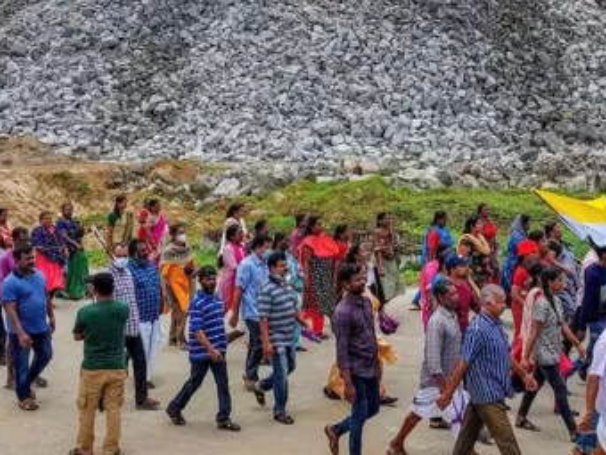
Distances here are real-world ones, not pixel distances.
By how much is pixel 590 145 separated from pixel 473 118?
406cm

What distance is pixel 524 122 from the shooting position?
33855 millimetres

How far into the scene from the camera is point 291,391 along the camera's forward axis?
10.3 meters

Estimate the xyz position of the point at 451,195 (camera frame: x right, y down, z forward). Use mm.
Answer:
(3889, -838, 25742)

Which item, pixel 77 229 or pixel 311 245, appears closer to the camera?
pixel 311 245

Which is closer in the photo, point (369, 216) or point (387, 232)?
point (387, 232)

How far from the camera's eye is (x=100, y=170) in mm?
28523

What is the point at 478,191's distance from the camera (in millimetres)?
26904

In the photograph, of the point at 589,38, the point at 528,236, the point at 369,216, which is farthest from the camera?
the point at 589,38

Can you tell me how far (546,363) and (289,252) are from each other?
5.13 meters

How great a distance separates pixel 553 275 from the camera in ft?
26.3

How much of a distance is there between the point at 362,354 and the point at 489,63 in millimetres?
30741

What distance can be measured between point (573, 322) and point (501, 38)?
30991 mm

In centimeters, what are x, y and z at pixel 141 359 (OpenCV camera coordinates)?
(-152, 124, 957)

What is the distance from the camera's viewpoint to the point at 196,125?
3358 centimetres

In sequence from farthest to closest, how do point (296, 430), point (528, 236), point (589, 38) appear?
1. point (589, 38)
2. point (528, 236)
3. point (296, 430)

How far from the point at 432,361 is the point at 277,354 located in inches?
79.7

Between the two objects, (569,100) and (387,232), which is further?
(569,100)

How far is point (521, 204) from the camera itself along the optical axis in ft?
81.0

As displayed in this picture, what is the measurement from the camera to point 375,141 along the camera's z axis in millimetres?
31894

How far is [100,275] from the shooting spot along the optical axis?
806cm

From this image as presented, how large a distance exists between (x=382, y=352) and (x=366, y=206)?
50.6 ft

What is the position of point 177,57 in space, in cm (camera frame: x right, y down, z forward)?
(-473, -640, 3784)
